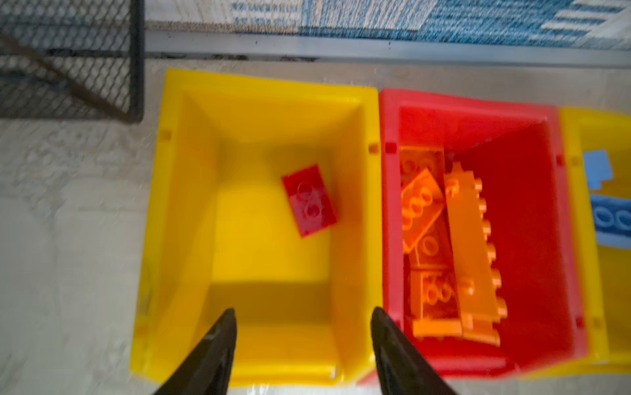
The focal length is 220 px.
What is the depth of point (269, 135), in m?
0.177
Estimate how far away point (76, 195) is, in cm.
17.9
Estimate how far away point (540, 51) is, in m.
0.264
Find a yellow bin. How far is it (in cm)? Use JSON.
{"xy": [244, 130], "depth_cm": 17.1}
